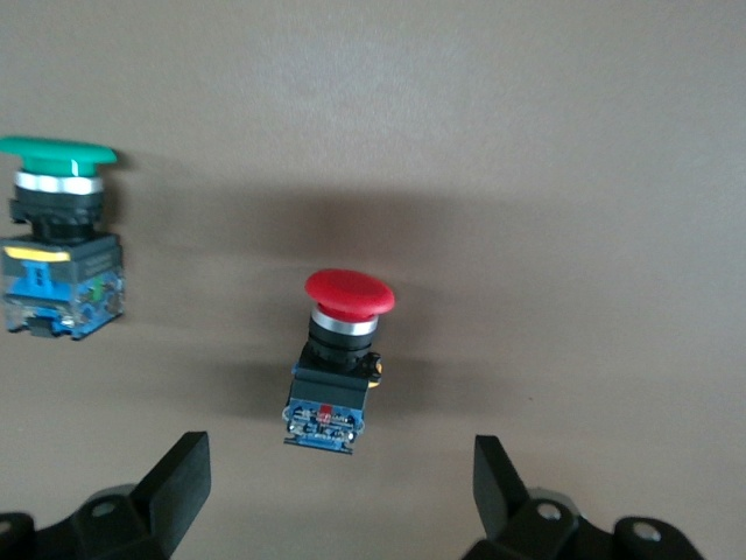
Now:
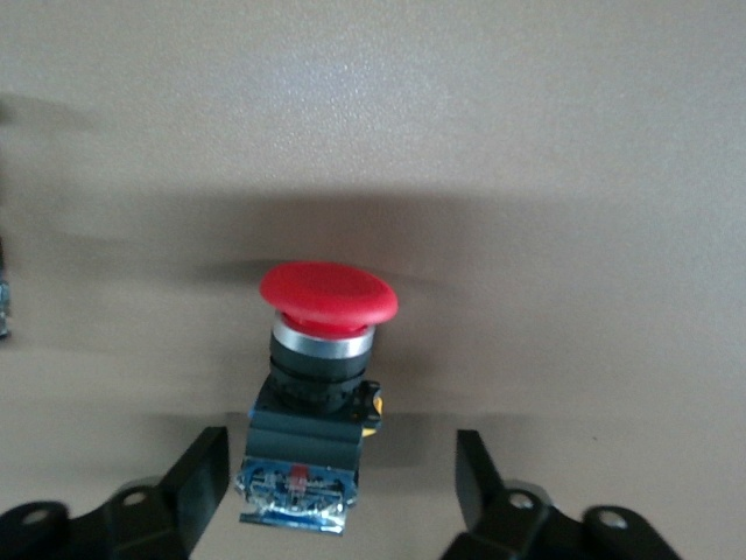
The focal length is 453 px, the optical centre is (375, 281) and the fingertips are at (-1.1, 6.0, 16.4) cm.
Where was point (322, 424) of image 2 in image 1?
[342, 378]
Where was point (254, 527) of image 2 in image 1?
[293, 447]
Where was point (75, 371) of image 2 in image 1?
[166, 340]
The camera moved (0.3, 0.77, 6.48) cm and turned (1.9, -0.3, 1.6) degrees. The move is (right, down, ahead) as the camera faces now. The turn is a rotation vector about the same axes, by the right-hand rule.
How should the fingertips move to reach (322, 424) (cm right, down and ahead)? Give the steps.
Same point in image 1: (342, 378)
Lens distortion: small
With the camera's turn undone = (342, 378) rotated by (-1.9, 0.3, -1.6) degrees = (347, 395)
Shift in y = 395 - 424 = -29 px
Pixels from centre = 395 - 281 = 114 px
Depth = (focal length * move down - pixels from centre * move ahead) / shift = (453 * 0.77 - 114 * 6.48) / (-29) = (348.81 - 738.72) / (-29) = -389.91 / (-29) = 13.4 cm
Right of the camera = (x - centre x) * depth / focal length = (322 - 375) * 13.4 / 453 = -1.6 cm
Down from the camera = (y - centre y) * depth / focal length = (424 - 281) * 13.4 / 453 = 4.2 cm
Offset = (right, down, depth) - fingertips = (-1.6, 4.2, 13.4) - (-1.1, 6.0, 16.4) = (-0.5, -1.8, -3.0) cm
Between the fingers? no
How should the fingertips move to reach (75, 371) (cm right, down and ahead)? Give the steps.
Same point in image 1: (166, 340)
Lens distortion: small
With the camera's turn undone = (166, 340) rotated by (-1.9, 0.3, -1.6) degrees = (170, 361)
Shift in x = 170 - 75 = 95 px
Pixels from centre = 170 - 375 = -205 px
Depth = (focal length * move right - pixels from centre * move ahead) / shift = (453 * 0.3 - (-205) * 6.48) / 95 = (135.9 - (-1328.4)) / 95 = 1464.3 / 95 = 15.4 cm
Right of the camera = (x - centre x) * depth / focal length = (75 - 375) * 15.4 / 453 = -10.2 cm
Down from the camera = (y - centre y) * depth / focal length = (371 - 281) * 15.4 / 453 = 3.1 cm
Offset = (right, down, depth) - fingertips = (-10.2, 3.1, 15.4) - (-1.1, 6.0, 16.4) = (-9.1, -2.9, -1.0) cm
Between the fingers? no
